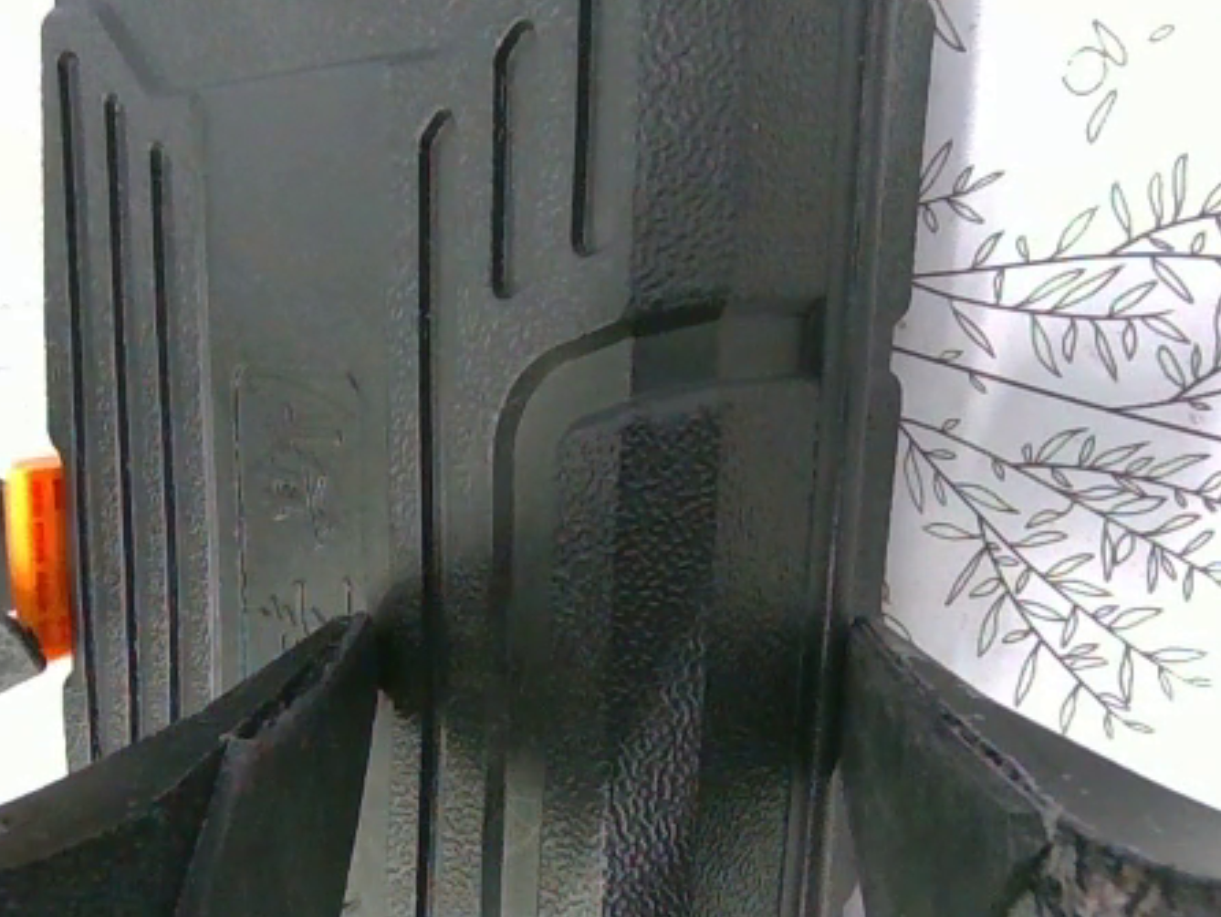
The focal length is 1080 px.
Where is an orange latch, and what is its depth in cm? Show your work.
Location: (39, 562)
Opposite edges: (34, 461), (43, 650)
Span in pixels = sqrt((43 - 34)**2 + (650 - 461)**2) = 189 px
Actual span ~ 3.5 cm
Depth = focal length * actual span / span in pixels = 1080 * 3.5 / 189 = 20.0 cm
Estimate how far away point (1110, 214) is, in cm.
14.1
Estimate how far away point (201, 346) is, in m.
0.163
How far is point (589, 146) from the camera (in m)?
0.113
